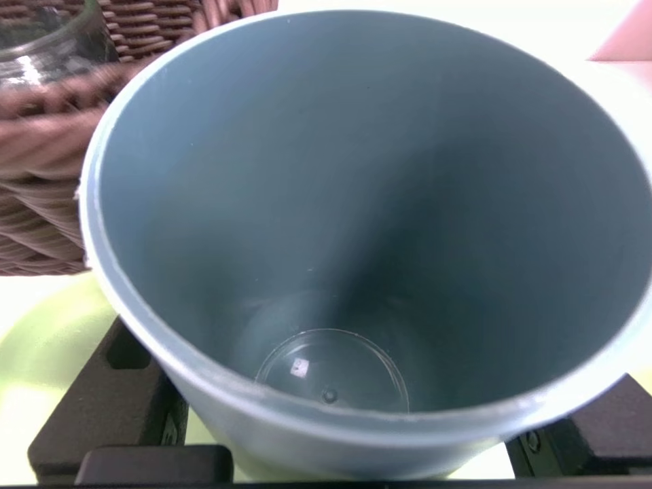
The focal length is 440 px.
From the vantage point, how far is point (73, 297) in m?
0.155

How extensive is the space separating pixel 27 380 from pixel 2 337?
0.017 m

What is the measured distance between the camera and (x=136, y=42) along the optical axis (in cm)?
23.6

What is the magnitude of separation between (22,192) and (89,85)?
0.103 feet

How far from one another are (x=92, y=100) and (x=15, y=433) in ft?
0.395

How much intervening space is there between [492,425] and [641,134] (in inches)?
9.87

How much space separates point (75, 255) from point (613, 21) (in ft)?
0.986

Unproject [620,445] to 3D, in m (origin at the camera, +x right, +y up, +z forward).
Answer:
(0.040, -0.028, 0.063)

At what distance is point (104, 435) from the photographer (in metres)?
0.060

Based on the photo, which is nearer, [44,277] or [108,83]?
[108,83]

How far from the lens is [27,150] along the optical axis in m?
0.074

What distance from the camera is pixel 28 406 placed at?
140 millimetres

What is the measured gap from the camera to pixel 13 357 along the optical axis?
0.143 m

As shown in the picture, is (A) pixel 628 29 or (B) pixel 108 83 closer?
(B) pixel 108 83

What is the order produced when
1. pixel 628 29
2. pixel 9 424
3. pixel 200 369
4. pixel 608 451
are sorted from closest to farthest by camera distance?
1. pixel 200 369
2. pixel 608 451
3. pixel 9 424
4. pixel 628 29

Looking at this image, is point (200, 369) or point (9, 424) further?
point (9, 424)

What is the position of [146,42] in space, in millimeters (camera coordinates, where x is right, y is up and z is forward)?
(-101, 114, 237)

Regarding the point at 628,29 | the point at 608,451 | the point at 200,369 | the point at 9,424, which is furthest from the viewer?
the point at 628,29

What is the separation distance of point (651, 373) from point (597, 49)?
201 millimetres

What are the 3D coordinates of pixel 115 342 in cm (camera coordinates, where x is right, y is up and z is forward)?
(-3.7, -1.7, 7.5)

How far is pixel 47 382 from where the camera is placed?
0.145 meters

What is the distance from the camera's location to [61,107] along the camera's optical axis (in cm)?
7.5

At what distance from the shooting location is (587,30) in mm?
259
